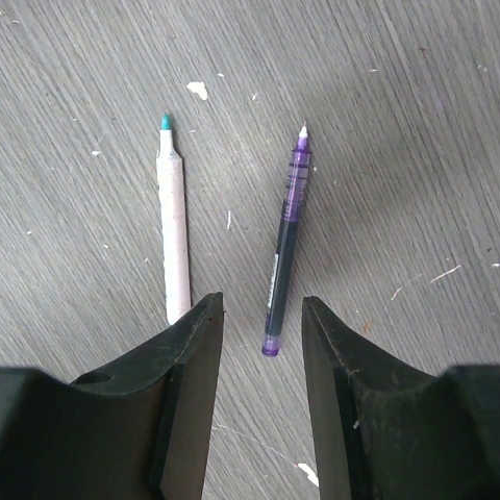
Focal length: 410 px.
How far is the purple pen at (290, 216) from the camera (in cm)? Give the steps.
True span ≈ 12.1 cm
Edges: (269, 356), (305, 126)
Span in the image = √((305 − 269)² + (356 − 126)²) = 233 px
Depth = focal length × true span / span in the image = 410 × 12.1 / 233 = 21.3 cm
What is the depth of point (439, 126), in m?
0.190
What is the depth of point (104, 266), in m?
0.227
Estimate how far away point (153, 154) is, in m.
0.207
